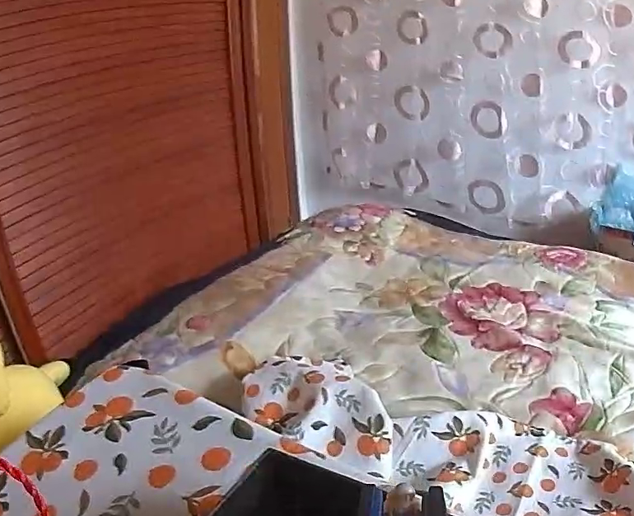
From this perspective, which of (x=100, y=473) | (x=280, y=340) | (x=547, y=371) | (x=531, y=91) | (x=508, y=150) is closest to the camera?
(x=100, y=473)

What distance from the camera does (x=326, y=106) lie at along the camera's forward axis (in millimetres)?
2230

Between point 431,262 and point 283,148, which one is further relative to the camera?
point 283,148

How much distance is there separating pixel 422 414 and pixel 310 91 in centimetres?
184.3

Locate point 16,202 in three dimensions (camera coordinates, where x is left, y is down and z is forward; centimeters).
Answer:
(54.5, -13.1, 80.4)

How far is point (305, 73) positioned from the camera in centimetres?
221.7

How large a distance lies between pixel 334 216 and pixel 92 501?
1.201m

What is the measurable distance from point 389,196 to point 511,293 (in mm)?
1208

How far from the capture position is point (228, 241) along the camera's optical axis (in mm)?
1330

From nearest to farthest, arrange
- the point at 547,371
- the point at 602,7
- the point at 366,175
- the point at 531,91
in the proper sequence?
the point at 547,371, the point at 602,7, the point at 531,91, the point at 366,175

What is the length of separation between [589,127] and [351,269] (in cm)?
114.9

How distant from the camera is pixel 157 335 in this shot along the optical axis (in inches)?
35.75

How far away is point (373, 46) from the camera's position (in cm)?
200.7

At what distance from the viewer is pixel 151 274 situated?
1.118 metres

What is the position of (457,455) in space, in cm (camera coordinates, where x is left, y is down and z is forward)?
(-18.4, 25.8, 61.5)

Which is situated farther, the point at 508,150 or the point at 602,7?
the point at 508,150

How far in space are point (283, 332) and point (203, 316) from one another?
161 mm

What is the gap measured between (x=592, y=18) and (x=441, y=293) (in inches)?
49.58

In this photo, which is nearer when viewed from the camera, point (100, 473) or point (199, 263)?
point (100, 473)

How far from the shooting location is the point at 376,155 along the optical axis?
7.177 ft

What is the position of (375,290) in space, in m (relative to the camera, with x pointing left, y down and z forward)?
(-0.130, 0.073, 1.139)

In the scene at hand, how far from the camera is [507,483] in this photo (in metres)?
0.570

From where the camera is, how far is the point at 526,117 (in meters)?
1.778
